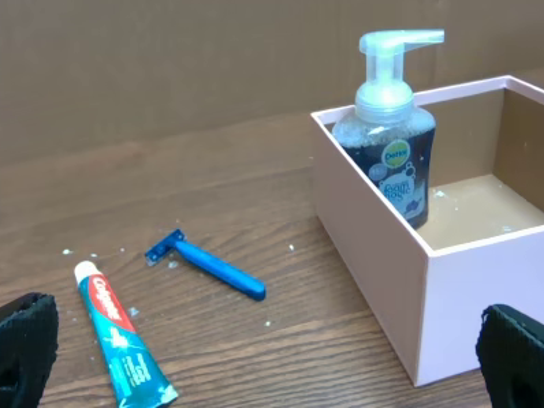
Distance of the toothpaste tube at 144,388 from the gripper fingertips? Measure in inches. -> 8.3 in
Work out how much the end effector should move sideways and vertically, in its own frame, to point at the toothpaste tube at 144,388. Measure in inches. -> 2.9 in to the left, 6.6 in down
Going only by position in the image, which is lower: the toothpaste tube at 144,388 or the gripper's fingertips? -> the toothpaste tube at 144,388
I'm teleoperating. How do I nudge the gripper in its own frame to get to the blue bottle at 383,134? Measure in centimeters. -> 8.7 cm to the right, 5.3 cm down, 23.4 cm forward
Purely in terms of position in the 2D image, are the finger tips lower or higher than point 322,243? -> lower
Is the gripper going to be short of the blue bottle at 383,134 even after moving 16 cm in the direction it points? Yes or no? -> yes
